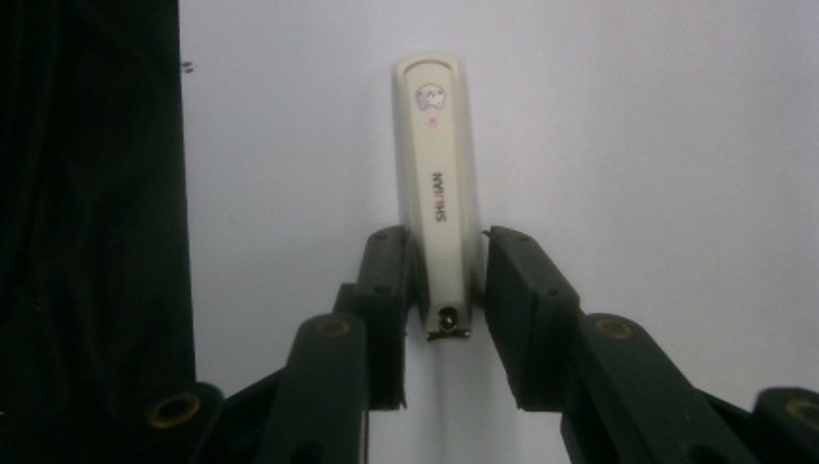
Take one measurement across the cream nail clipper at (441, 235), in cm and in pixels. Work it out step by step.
True size ≈ 7.0 cm
Opposite edges: (425, 54), (450, 337)
Size in the image = sqrt((450 - 425)^2 + (337 - 54)^2) = 284 px
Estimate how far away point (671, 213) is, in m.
0.111
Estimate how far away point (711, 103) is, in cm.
11.0
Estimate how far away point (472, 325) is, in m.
0.097
